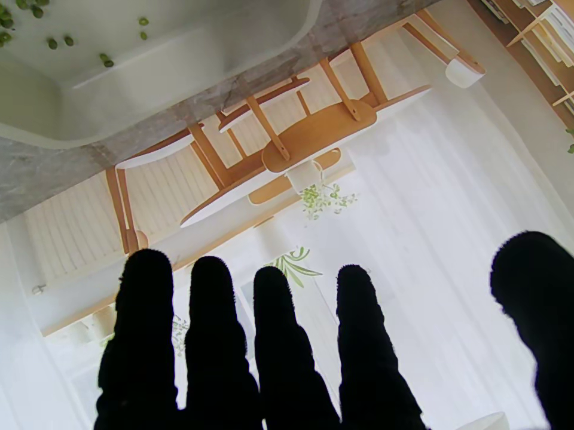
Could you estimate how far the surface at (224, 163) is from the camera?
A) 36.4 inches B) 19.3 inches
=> B)
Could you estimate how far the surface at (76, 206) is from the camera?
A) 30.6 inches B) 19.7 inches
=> B)
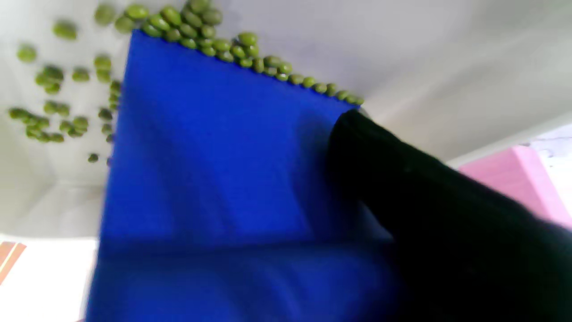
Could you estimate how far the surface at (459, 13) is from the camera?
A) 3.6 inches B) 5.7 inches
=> A)
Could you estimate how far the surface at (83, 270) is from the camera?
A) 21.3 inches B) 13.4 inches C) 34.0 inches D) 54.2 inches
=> B)
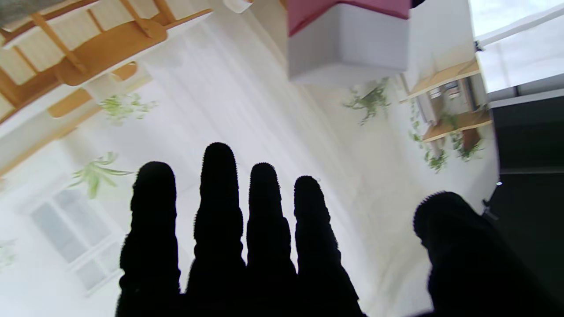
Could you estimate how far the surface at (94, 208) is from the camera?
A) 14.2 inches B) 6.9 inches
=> A)
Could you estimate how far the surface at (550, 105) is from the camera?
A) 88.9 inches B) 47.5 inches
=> A)
